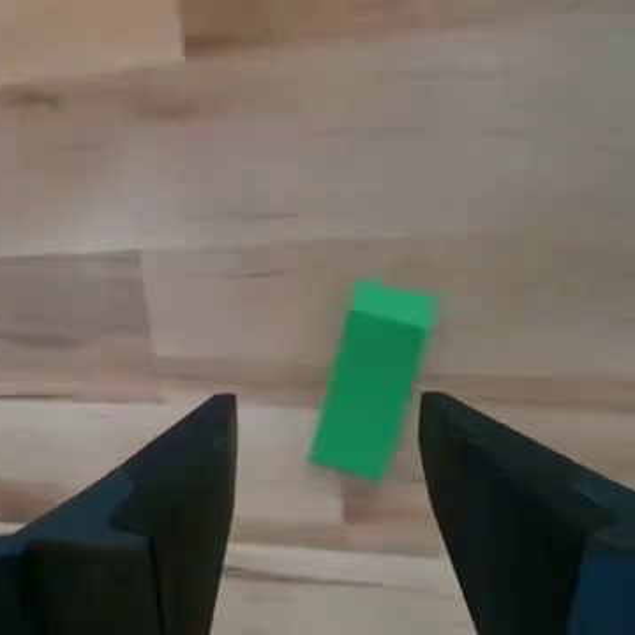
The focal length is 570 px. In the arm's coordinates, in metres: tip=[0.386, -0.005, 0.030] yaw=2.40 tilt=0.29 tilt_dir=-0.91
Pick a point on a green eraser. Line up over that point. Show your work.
Green eraser: at (371, 380)
Going straight down, the gripper lands at: (364, 355)
Offset right in the image ≈ 0.003 m
Offset up in the image ≈ -0.006 m
Image right, in the arm's axes = (cos(yaw), sin(yaw)) = (cos(2.40), sin(2.40)) = (-0.737, 0.675)
Image up, in the arm's axes = (-sin(yaw), cos(yaw)) = (-0.675, -0.737)
Move = offset right × image right + offset up × image up = 0.003 × (-0.737, 0.675) + (-0.006) × (-0.675, -0.737) = (0.002, 0.006) m
Target = tip + move = (0.386, -0.005) + (0.002, 0.006) = (0.388, 0.001) m
Length of the move = √(0.002² + 0.006²) = 0.006 m
Lined up before moving (within 0.02 m)? 0.006 < 0.02, so yes
